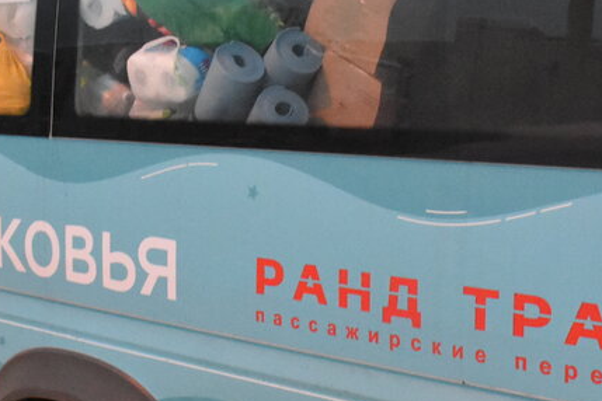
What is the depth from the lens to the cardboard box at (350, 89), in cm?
278.1
